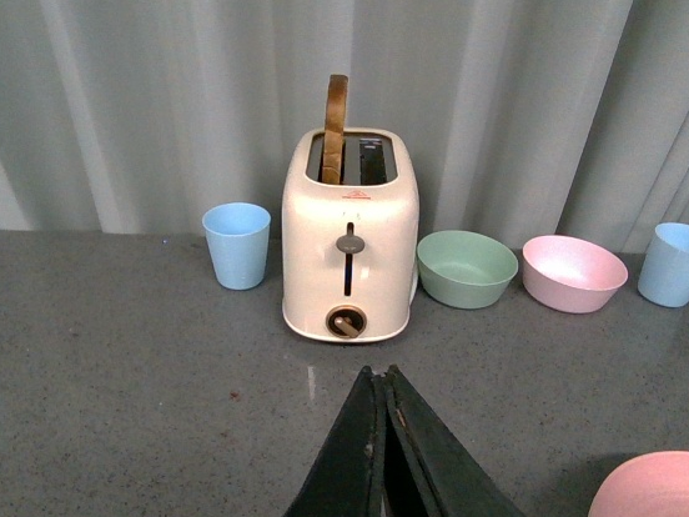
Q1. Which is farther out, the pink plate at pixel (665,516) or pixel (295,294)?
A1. Pixel (295,294)

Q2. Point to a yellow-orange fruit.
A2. The camera can't see the yellow-orange fruit from here.

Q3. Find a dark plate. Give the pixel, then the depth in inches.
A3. There isn't a dark plate in this view.

